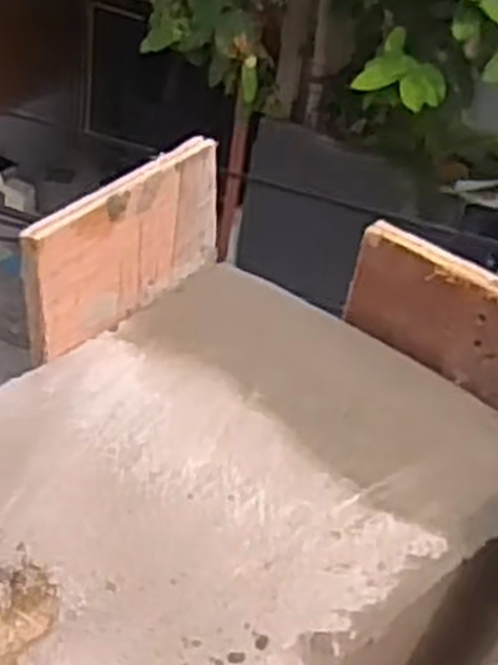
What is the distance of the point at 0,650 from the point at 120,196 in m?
0.161

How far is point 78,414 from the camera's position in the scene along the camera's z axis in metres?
0.313

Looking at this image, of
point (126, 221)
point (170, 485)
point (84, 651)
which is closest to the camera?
point (84, 651)

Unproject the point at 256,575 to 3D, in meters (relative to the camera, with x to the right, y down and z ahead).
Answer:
(0.002, 0.067, 0.275)

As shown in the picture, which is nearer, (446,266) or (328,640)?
(328,640)

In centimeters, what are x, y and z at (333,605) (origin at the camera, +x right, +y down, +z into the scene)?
(2.3, 7.4, 27.3)

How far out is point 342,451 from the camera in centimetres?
31.9

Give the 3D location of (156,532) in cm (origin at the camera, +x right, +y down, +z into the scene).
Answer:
(-2.7, 5.7, 28.1)

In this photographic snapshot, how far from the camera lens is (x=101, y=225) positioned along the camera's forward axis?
0.336m

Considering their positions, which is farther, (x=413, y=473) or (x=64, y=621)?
(x=413, y=473)

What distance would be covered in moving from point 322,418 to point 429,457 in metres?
0.036

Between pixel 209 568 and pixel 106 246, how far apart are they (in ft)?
0.407

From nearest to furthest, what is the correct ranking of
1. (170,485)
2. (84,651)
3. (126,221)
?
(84,651)
(170,485)
(126,221)

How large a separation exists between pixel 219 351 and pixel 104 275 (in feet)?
0.161

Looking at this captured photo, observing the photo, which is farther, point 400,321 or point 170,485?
point 400,321

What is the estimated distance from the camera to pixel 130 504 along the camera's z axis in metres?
0.287

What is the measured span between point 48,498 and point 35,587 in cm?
3.1

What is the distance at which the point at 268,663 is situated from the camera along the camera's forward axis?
0.833 ft

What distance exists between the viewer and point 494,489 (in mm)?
318

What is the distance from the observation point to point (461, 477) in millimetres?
318

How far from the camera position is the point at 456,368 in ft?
1.193

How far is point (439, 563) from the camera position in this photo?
294 mm

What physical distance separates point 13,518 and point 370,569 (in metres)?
0.102
